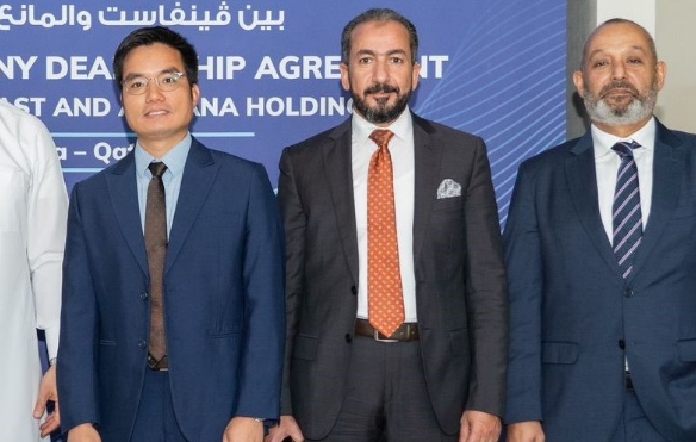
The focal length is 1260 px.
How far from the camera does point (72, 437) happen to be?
3.05 meters

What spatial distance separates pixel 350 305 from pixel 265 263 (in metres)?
0.24

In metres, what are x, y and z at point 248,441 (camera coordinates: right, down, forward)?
(-0.24, 0.54, 3.02)

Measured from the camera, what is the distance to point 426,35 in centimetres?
393

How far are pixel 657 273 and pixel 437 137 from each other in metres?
0.63

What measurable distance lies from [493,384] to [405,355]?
23 centimetres

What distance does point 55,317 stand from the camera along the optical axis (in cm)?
323

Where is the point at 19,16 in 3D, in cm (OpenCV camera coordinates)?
(-99, -62, 376)

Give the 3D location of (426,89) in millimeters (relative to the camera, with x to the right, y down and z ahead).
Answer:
(229, -394, 3933)

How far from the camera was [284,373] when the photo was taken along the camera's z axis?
3138 mm

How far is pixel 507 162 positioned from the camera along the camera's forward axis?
3.96 m

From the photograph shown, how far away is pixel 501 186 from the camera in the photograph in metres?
3.95

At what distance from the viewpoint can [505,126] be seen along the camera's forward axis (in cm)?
396

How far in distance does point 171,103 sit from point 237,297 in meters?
0.51

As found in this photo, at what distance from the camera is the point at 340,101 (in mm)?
3888

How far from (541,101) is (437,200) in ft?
2.92

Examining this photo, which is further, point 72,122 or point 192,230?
point 72,122

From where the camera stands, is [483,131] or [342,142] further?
[483,131]

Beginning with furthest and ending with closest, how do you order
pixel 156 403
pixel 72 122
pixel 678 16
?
pixel 678 16 → pixel 72 122 → pixel 156 403

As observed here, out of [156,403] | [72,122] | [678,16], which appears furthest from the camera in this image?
[678,16]

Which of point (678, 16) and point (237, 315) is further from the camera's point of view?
point (678, 16)

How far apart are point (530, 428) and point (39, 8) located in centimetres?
189

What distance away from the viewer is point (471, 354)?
323cm
